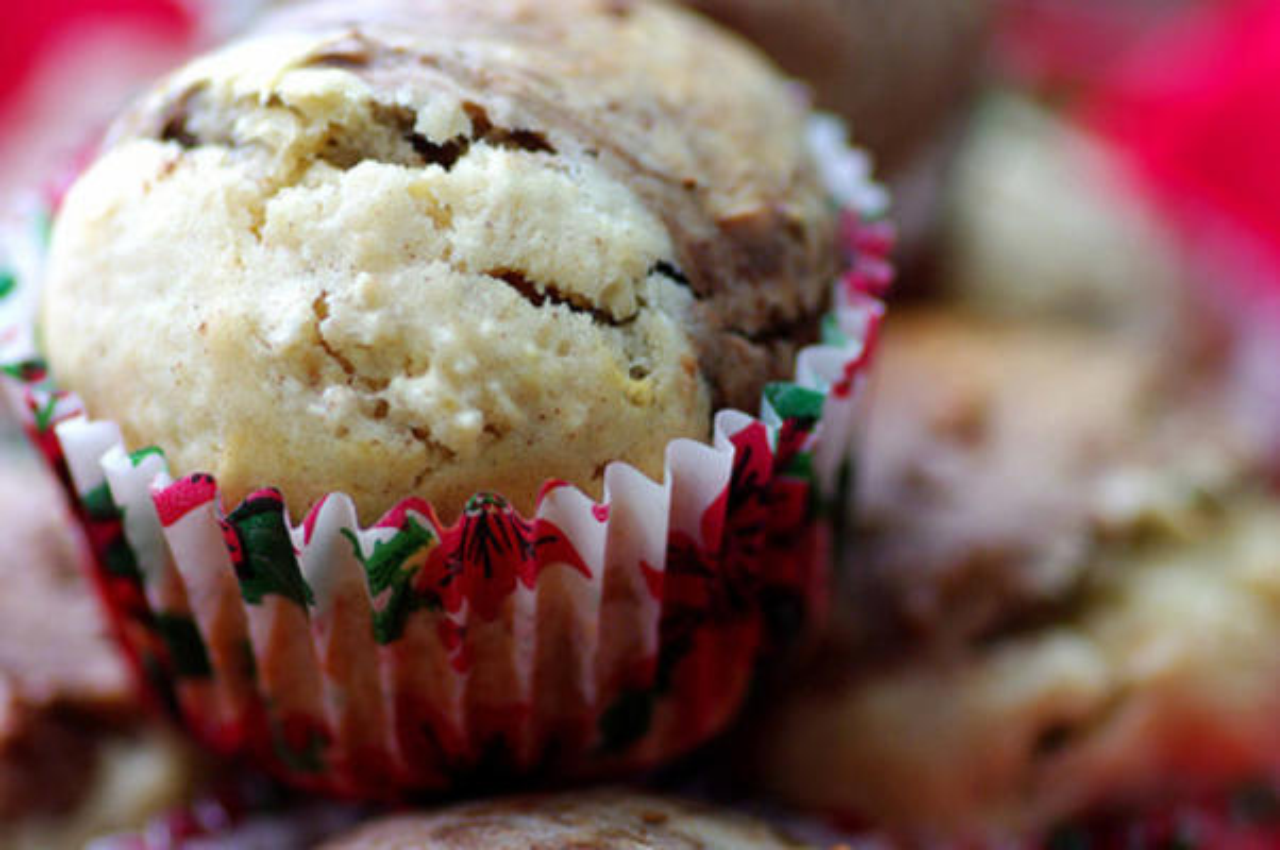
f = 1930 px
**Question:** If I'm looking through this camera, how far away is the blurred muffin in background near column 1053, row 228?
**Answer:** ~245 millimeters.

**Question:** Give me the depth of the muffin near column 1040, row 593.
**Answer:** ~190 millimeters.

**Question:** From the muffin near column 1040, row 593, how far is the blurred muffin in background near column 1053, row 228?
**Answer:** ~71 millimeters.

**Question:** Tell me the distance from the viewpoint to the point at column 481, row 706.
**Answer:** ~158 millimeters.

